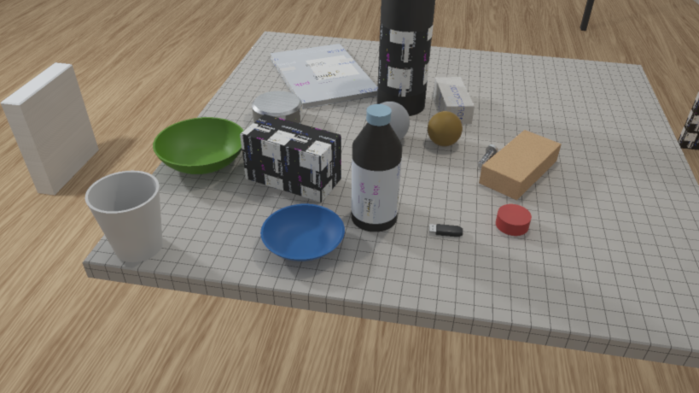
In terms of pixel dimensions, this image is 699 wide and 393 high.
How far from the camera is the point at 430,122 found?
92.2cm

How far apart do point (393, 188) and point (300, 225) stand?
0.137m

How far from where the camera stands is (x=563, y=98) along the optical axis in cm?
107.8

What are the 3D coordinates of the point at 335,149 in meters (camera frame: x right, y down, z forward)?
(-0.019, -0.066, 0.819)

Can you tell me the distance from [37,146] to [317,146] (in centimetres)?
155.2

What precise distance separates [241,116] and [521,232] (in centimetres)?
52.1

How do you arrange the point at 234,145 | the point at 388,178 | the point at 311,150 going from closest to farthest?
the point at 388,178 → the point at 311,150 → the point at 234,145

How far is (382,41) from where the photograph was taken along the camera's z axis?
3.144ft

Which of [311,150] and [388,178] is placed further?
[311,150]

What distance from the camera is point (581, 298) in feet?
2.243

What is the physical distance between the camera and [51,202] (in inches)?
81.22

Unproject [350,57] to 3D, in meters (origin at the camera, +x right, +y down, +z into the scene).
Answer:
(0.002, -0.284, 1.181)

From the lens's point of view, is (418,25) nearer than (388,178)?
No

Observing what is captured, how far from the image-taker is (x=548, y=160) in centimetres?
87.2

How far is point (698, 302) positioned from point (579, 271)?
13.7cm

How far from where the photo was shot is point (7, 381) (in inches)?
58.54

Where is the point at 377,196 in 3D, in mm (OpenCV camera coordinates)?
(36, 1, 739)

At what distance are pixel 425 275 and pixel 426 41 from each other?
0.424 meters

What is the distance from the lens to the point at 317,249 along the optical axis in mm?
742

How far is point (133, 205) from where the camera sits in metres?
0.749

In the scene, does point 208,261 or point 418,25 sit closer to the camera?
point 208,261

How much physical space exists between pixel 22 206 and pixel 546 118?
182.0cm

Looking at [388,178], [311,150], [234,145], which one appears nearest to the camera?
[388,178]
